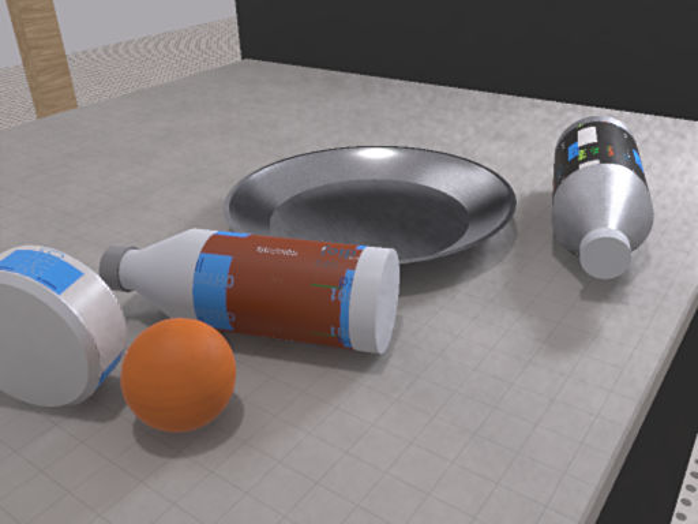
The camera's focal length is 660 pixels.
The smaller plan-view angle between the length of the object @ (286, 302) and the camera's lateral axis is 16 deg.
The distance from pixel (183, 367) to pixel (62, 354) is 2.7 in.
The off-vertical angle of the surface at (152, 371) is 40 deg.
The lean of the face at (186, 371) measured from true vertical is 38 deg.
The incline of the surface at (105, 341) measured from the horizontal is 89 deg.
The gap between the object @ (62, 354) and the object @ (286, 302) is 1.4 in.
